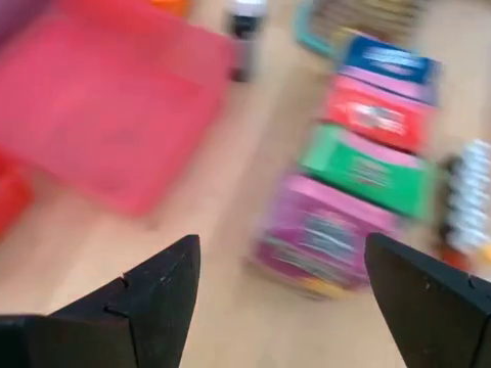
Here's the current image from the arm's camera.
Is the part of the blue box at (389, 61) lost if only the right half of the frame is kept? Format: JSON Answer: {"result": "no"}
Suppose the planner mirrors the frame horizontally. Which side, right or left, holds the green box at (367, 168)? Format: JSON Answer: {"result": "left"}
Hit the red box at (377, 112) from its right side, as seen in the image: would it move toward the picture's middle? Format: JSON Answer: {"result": "yes"}
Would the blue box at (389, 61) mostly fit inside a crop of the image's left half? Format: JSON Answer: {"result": "no"}
